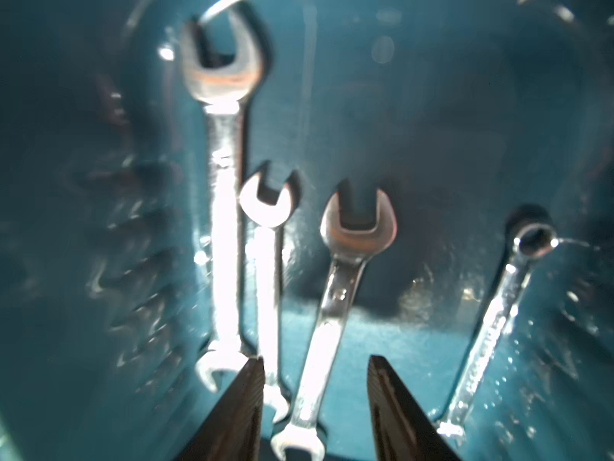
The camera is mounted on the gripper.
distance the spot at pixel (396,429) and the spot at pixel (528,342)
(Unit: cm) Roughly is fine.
7 centimetres.
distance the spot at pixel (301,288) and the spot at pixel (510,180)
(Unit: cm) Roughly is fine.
8 centimetres.
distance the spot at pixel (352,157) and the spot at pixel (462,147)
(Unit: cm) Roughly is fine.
4 centimetres.
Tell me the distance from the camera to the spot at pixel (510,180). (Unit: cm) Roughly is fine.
8 centimetres.
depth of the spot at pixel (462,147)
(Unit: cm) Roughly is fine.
8 centimetres.
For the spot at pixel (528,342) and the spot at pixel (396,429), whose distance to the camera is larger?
The spot at pixel (528,342).
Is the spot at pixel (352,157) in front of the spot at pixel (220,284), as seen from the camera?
Yes.
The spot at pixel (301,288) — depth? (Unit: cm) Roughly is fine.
11 centimetres.
